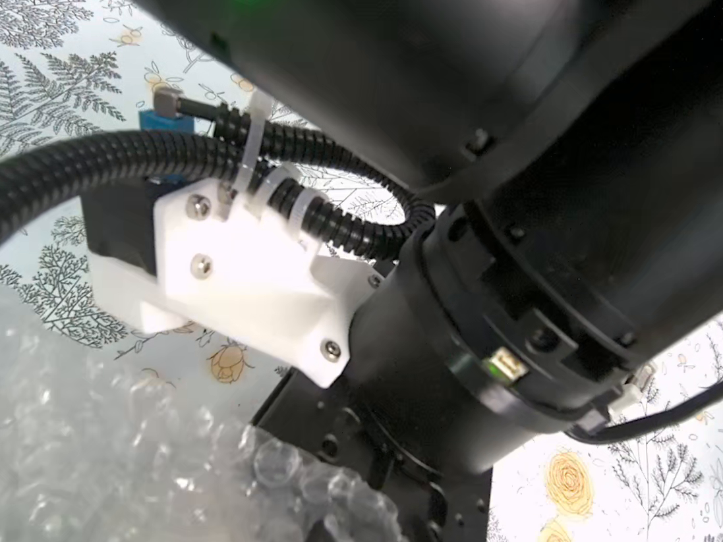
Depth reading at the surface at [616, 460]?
approximately 11.7 inches
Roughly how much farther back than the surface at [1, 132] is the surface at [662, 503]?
approximately 2.2 inches
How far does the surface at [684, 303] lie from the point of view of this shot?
approximately 3.1 inches
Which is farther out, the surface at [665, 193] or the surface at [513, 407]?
the surface at [513, 407]
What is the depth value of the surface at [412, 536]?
approximately 3.8 inches
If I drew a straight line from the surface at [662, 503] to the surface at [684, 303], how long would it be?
approximately 11.8 inches
